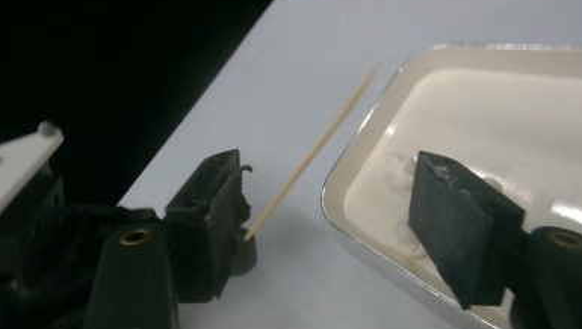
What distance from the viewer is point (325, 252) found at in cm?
22.5

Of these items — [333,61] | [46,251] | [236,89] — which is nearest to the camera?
[46,251]

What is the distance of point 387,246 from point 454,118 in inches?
3.75

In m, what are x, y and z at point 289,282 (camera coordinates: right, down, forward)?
(-0.001, 0.083, 0.231)

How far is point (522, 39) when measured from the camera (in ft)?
0.703

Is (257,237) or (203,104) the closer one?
(257,237)

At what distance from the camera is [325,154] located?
27.2 cm

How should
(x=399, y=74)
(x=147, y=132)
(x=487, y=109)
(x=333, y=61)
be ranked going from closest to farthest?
1. (x=487, y=109)
2. (x=399, y=74)
3. (x=333, y=61)
4. (x=147, y=132)

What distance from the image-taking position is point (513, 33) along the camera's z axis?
0.725 feet

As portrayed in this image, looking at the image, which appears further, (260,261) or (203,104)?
(203,104)

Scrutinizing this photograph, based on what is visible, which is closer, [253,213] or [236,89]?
[253,213]

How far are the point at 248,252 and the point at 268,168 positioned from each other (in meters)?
0.134

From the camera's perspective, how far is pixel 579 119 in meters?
0.169

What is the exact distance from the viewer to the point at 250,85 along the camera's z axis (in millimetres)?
415

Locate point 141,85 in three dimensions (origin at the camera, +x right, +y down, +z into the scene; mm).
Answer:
(-295, -157, 646)

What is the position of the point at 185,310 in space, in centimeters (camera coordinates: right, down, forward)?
(-9.0, 12.4, 28.1)

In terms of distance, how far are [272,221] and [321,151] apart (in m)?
0.070

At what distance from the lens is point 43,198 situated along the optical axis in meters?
0.161

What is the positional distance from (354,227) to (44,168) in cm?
18.2

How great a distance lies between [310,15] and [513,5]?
0.236 meters

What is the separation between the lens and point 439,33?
10.33 inches

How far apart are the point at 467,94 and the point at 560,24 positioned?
69 mm

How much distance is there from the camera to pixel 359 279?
20.1 cm
